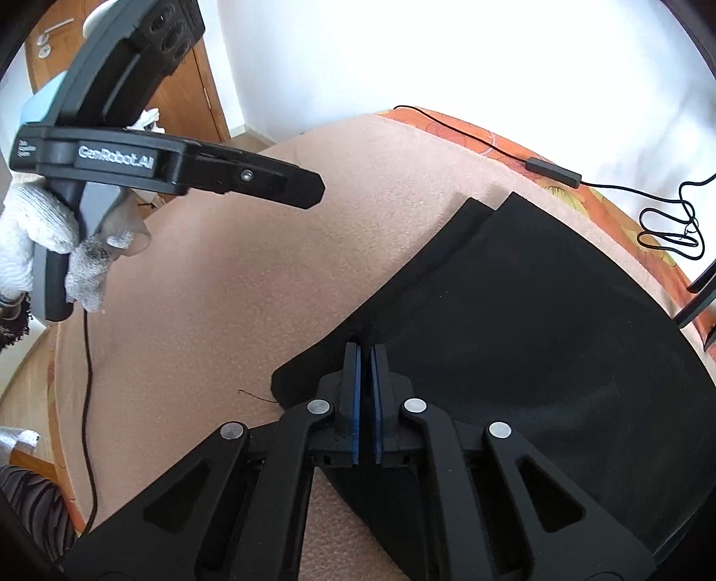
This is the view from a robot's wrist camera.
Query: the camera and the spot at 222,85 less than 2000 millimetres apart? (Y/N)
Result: Y
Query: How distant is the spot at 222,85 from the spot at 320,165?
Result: Somewhere around 1370 millimetres.
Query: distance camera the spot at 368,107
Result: 494 millimetres from the camera.
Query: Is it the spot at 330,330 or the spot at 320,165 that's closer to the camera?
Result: The spot at 330,330 sits closer.
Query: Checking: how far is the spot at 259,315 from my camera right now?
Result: Close to 162 millimetres.
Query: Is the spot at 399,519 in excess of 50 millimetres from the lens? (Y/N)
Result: Y
